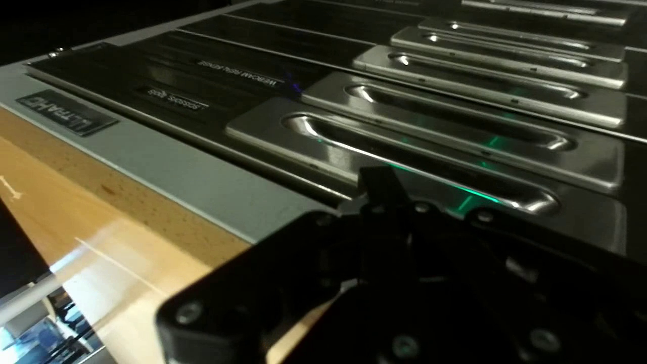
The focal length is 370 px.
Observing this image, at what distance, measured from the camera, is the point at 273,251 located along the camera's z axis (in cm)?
10.3

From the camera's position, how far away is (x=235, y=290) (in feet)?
0.287

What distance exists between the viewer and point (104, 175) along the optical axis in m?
0.195

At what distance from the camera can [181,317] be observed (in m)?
0.080

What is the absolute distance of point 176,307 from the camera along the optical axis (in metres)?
0.083

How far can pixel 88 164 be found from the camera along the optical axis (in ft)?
0.663

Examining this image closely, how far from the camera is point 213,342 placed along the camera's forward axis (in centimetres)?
7.6
